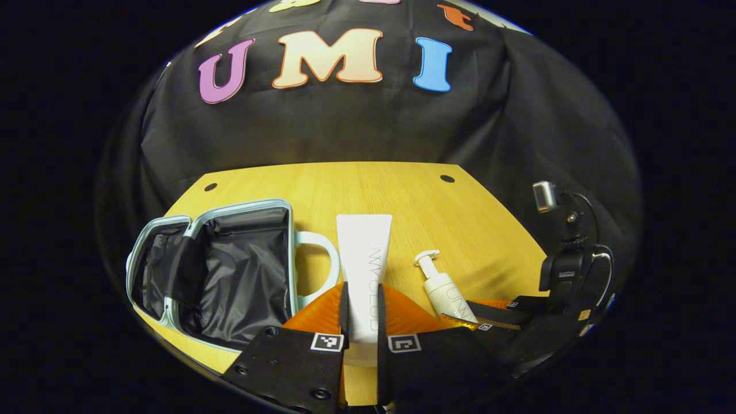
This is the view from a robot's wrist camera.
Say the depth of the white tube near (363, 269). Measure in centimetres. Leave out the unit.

13.7

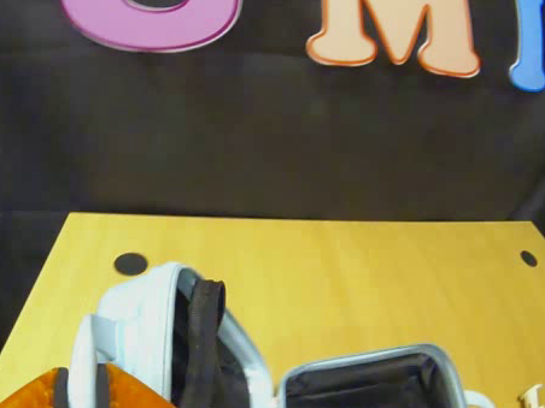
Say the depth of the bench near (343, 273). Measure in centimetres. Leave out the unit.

62.1

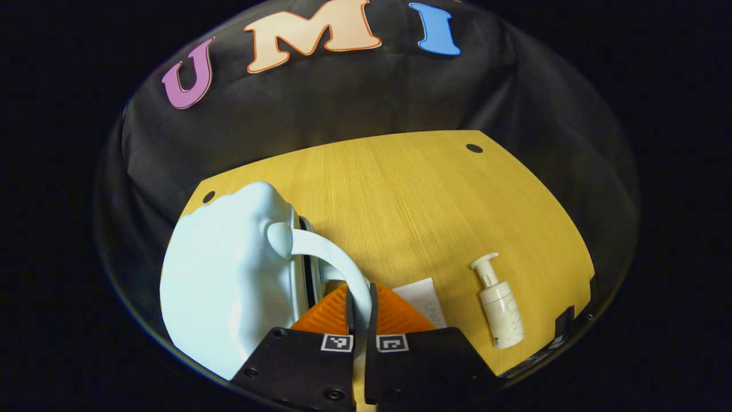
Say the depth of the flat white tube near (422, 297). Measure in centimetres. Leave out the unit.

22.2

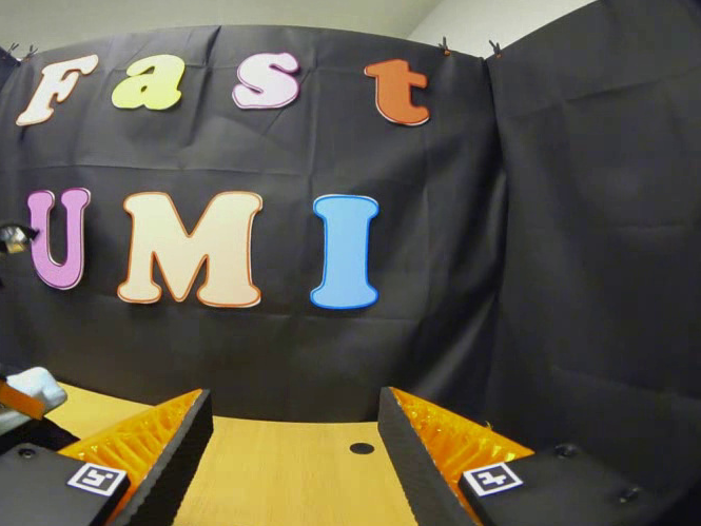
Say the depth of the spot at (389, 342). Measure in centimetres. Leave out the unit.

88.0

